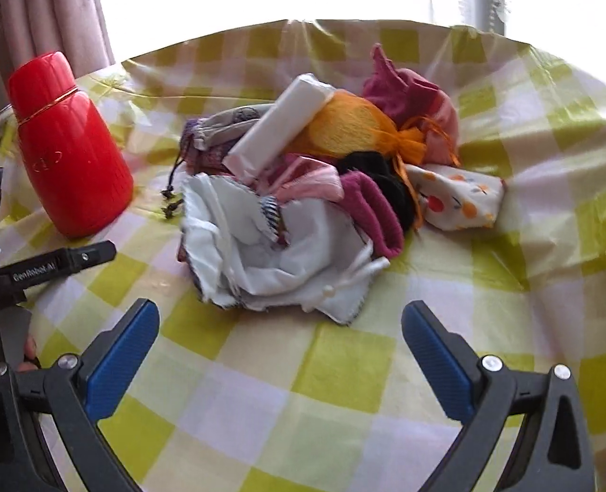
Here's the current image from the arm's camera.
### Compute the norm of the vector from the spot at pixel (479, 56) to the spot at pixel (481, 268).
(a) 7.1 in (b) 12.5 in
b

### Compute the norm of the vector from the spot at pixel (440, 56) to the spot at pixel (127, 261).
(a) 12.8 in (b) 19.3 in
b

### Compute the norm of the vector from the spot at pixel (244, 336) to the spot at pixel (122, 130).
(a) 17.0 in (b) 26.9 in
a

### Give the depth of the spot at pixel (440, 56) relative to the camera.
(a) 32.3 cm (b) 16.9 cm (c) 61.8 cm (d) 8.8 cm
a

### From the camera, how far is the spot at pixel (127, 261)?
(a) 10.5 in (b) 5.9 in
a

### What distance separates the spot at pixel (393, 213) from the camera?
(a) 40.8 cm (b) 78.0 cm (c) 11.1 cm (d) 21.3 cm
d

